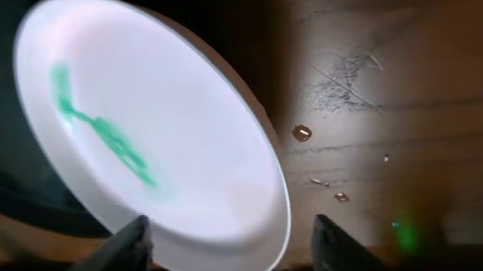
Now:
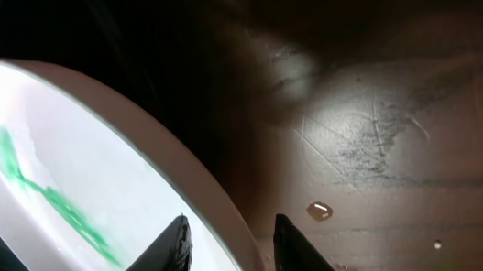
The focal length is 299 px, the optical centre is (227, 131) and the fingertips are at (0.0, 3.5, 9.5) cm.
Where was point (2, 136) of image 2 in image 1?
[59, 72]
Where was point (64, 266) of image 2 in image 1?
[99, 191]
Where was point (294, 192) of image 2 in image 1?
[284, 117]
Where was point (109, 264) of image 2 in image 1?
[144, 185]
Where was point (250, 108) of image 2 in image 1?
[255, 47]
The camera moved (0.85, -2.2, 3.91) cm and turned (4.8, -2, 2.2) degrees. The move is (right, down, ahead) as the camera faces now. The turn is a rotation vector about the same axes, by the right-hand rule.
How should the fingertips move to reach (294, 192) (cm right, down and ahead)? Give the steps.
Match in image 1: (284, 117)
Lens distortion: small
With the camera's turn undone = (284, 117) rotated by (-4.8, 2, -2.2) degrees = (295, 140)
Shift in y = 140 - 192 = -52 px
Pixels from centre = 140 - 131 = 9 px
Depth = (focal length × move down - pixels from centre × move ahead) / shift = (299 × (-2.2) - 9 × 3.91) / (-52) = (-657.8 - 35.19) / (-52) = -692.99 / (-52) = 13.3 cm
Right of the camera = (x - centre x) × depth / focal length = (294 - 227) × 13.3 / 299 = 3.0 cm
Down from the camera = (y - centre y) × depth / focal length = (192 - 131) × 13.3 / 299 = 2.7 cm
Offset = (right, down, depth) - fingertips = (3.0, 2.7, 13.3) - (0.0, 3.5, 9.5) = (3.0, -0.8, 3.8) cm
Is that point where the fingertips would close? no
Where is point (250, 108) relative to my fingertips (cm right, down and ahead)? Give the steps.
Match in image 1: (255, 47)
Lens distortion: small
With the camera's turn undone = (255, 47) rotated by (-4.8, 2, -2.2) degrees = (262, 72)
Shift in y = 72 - 108 = -36 px
Pixels from centre = 72 - 131 = -59 px
Depth = (focal length × move down - pixels from centre × move ahead) / shift = (299 × (-2.2) - (-59) × 3.91) / (-36) = (-657.8 - (-230.69)) / (-36) = -427.11 / (-36) = 11.9 cm
Right of the camera = (x - centre x) × depth / focal length = (250 - 227) × 11.9 / 299 = 0.9 cm
Down from the camera = (y - centre y) × depth / focal length = (108 - 131) × 11.9 / 299 = -0.9 cm
Offset = (right, down, depth) - fingertips = (0.9, -0.9, 11.9) - (0.0, 3.5, 9.5) = (0.9, -4.4, 2.4) cm
Is that point where the fingertips would close? no
